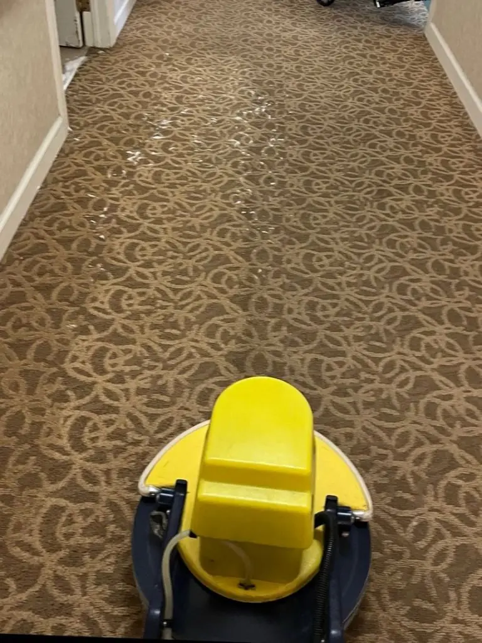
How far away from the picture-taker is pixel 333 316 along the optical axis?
66.6 inches

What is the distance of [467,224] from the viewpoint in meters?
2.04

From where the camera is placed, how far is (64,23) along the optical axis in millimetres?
2867

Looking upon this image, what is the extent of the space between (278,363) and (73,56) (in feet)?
6.56

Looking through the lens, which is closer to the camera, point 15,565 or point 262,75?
point 15,565

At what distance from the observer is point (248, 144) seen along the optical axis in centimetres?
238

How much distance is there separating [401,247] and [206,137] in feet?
2.90

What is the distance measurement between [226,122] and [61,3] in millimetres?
987

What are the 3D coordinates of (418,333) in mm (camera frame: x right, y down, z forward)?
(445, 29, 1657)

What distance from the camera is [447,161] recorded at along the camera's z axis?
7.67ft

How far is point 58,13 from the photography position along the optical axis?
2.83 meters

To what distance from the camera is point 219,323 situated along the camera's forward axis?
65.1 inches

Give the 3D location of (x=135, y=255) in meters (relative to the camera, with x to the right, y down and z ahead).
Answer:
(-0.29, -0.18, 1.84)

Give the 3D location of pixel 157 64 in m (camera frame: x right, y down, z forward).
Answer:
(-0.37, -1.12, 2.88)

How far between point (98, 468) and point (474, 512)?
0.74 meters

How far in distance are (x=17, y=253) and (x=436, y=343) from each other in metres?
1.14

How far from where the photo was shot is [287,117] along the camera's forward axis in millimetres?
2553

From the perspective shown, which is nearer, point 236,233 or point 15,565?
point 15,565

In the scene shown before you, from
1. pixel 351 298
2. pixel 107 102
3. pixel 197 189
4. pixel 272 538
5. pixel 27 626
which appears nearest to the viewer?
pixel 272 538

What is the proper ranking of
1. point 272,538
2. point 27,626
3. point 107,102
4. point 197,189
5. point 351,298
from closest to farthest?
point 272,538 → point 27,626 → point 351,298 → point 197,189 → point 107,102

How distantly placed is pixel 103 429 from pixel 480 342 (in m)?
0.94

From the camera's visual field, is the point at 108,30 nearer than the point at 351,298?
No

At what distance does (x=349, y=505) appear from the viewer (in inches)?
44.1
